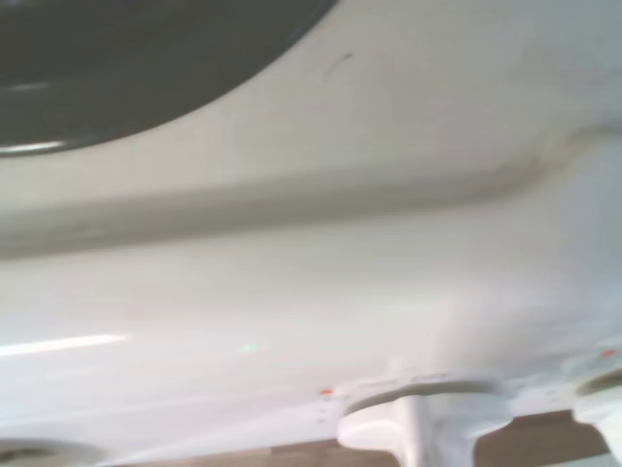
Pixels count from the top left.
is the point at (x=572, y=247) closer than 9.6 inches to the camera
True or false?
true
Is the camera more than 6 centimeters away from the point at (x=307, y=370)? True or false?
true
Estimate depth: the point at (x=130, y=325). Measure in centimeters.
about 11.3 centimeters
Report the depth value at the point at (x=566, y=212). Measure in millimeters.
about 113 millimeters
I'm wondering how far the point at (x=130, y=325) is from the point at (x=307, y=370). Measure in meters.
about 0.039 meters
